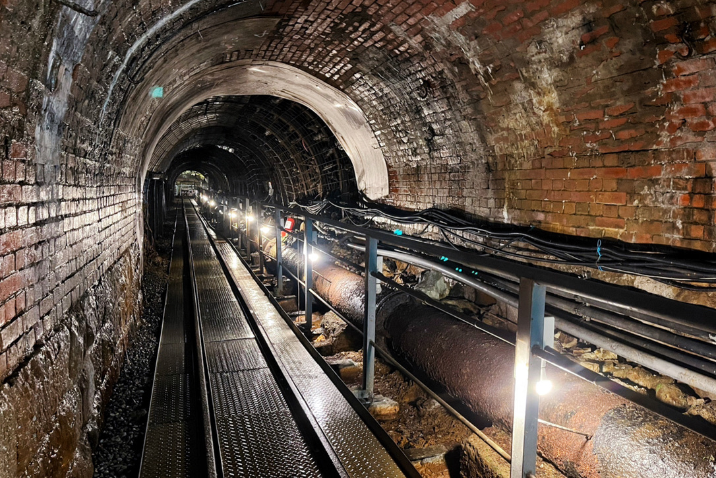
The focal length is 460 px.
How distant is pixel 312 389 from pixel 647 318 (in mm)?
2257

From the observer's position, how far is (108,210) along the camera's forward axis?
4.30m

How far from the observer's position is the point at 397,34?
5.15 meters

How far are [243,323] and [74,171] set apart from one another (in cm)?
279

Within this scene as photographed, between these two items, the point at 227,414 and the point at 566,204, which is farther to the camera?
the point at 566,204

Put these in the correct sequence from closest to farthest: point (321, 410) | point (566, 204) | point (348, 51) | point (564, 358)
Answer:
point (564, 358), point (321, 410), point (566, 204), point (348, 51)

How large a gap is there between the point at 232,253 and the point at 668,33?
31.2 ft

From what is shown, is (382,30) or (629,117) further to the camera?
(382,30)

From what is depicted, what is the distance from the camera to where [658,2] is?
10.6 feet

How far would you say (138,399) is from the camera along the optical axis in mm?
3934

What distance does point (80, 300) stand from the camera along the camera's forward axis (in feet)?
10.1

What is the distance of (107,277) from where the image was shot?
4.05m

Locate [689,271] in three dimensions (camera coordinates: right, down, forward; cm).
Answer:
(261, 26, 362)

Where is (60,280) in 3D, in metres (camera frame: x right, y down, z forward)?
(-1.70, 0.23, 2.62)

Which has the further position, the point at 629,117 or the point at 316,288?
the point at 316,288

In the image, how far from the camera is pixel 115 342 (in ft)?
13.3

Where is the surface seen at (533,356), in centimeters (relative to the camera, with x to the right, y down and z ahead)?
(70, 47, 184)

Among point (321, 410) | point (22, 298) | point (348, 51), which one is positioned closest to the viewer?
point (22, 298)

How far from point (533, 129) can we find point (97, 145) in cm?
420

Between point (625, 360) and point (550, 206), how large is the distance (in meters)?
1.70

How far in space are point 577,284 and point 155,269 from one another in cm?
949

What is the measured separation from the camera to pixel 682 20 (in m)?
3.21

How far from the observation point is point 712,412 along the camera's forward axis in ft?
10.3
